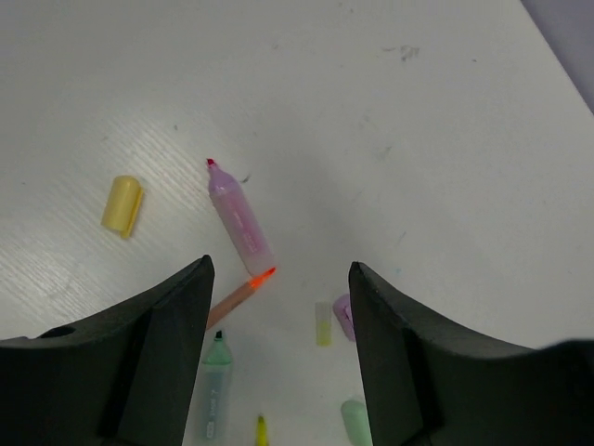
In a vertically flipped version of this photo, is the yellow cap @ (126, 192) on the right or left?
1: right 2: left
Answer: 2
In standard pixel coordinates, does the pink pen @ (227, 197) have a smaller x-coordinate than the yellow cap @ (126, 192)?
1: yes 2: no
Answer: 2
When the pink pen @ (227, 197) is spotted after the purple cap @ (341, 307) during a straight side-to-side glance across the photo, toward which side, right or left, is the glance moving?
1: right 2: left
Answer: 2
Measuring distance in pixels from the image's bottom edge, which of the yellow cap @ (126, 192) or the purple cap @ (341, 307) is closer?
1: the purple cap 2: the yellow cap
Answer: 1
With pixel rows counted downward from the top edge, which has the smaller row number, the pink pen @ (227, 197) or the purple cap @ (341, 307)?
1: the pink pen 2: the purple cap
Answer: 1
